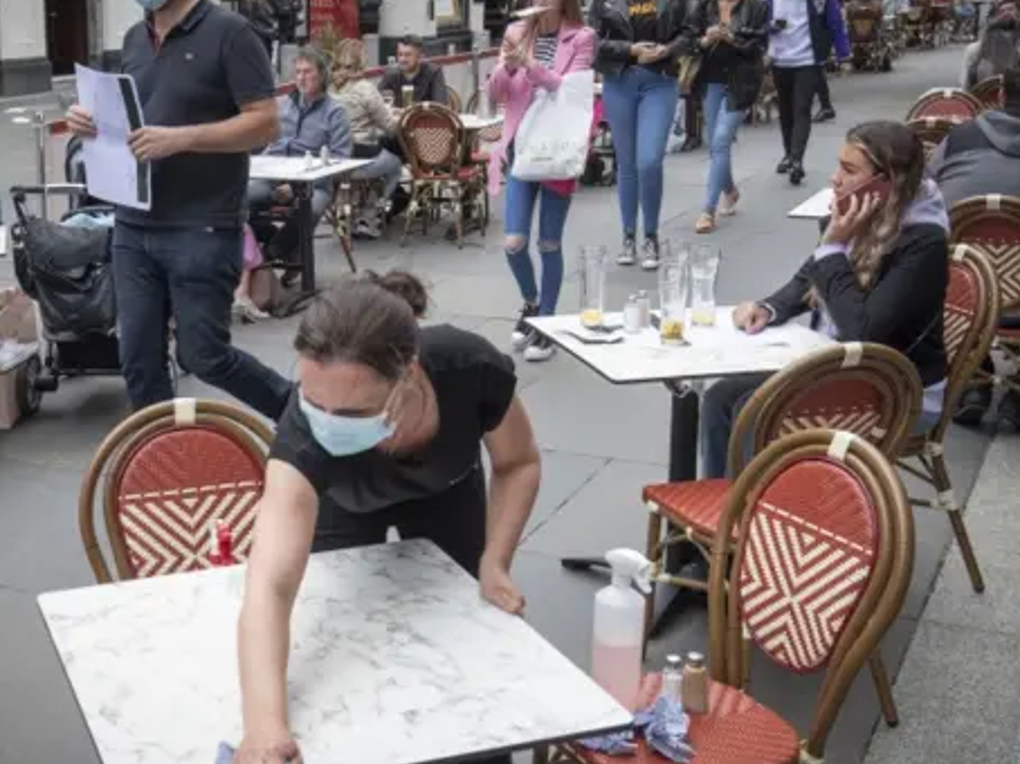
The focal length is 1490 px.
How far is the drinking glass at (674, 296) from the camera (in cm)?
478.9
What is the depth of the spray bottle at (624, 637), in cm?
287.3
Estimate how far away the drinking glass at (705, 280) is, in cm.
480.1
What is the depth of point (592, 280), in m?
5.180
